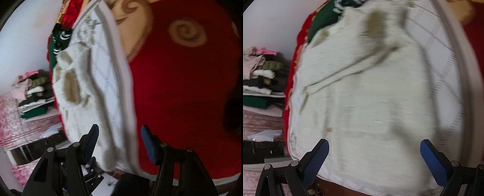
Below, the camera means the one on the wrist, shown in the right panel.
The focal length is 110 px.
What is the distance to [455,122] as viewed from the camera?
0.407 ft

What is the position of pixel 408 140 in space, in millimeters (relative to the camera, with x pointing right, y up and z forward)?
(72, -67, 160)

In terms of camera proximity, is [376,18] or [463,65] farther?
[376,18]

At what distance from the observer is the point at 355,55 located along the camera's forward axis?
0.25 m

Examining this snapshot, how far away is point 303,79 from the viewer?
0.42m

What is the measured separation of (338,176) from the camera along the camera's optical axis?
0.23 m

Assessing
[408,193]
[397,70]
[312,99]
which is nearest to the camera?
[408,193]

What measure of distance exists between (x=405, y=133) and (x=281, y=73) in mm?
2294

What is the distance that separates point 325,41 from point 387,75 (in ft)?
0.98

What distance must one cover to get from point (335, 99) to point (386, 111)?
163 mm

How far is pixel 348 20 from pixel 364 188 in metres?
0.44

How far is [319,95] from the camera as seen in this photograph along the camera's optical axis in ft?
1.23

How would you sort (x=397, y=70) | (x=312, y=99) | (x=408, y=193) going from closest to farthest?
(x=408, y=193)
(x=397, y=70)
(x=312, y=99)

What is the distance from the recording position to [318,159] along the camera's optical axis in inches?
3.30

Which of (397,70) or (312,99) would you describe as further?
(312,99)

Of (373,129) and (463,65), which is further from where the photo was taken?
(373,129)

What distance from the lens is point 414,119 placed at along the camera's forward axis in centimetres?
16.6

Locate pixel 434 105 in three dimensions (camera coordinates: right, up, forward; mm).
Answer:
(111, -10, 151)

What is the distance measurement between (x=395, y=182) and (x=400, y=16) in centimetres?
35.3

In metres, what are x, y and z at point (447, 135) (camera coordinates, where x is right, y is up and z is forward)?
(0.127, -0.055, 0.127)

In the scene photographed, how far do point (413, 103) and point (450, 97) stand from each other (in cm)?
6.5

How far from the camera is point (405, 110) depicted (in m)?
0.18

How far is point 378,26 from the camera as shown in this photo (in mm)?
227
